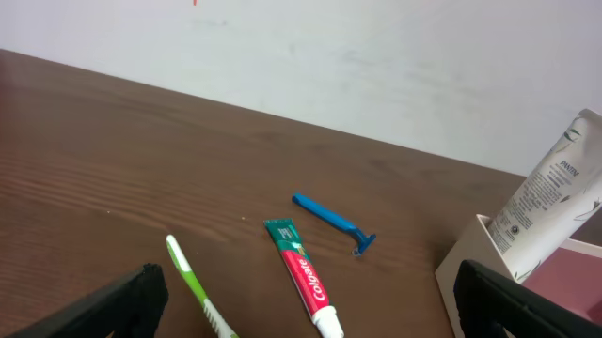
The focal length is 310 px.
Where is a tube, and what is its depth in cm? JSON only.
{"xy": [280, 226], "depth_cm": 33.4}
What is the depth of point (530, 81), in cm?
55.3
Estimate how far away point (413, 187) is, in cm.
50.6
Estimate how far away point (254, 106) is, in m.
0.604
